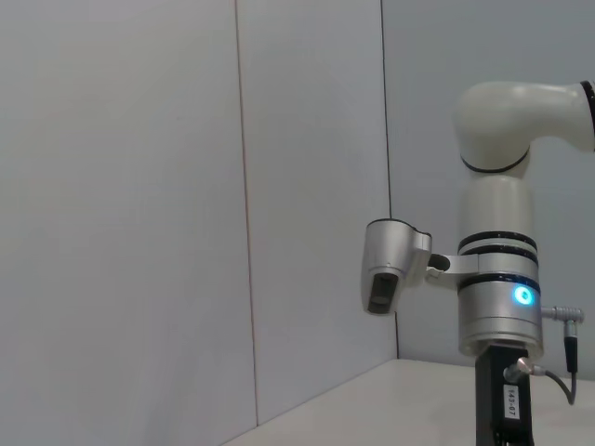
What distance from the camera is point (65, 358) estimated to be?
0.467 m

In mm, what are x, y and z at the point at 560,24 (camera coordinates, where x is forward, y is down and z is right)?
(826, -291, 388)

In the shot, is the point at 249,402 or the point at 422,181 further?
the point at 422,181

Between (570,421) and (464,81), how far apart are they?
502mm

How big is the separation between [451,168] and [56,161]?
2.036 ft

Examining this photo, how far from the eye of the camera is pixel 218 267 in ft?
1.998

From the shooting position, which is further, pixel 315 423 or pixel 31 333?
pixel 315 423

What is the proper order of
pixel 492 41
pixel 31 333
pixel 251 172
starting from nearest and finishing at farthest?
pixel 31 333
pixel 251 172
pixel 492 41

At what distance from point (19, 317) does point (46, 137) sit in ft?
0.460

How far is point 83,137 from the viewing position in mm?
473

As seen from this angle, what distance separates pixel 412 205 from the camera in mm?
917

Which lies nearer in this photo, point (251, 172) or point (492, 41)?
point (251, 172)

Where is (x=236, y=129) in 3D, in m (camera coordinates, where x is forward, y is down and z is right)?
(0.620, -0.105, -0.060)

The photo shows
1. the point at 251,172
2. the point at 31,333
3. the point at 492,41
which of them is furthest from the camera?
the point at 492,41

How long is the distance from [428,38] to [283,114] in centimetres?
34.5

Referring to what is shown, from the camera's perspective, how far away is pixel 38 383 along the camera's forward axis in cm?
45.2

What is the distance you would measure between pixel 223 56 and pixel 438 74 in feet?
1.376

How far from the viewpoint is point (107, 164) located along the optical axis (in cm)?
49.4

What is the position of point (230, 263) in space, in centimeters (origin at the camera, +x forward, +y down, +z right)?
(62.4, 4.2, -6.7)

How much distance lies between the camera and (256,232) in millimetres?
655

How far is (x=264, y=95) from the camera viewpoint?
65.8cm

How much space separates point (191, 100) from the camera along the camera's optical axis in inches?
22.39

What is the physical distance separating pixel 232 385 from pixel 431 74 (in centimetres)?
56.8
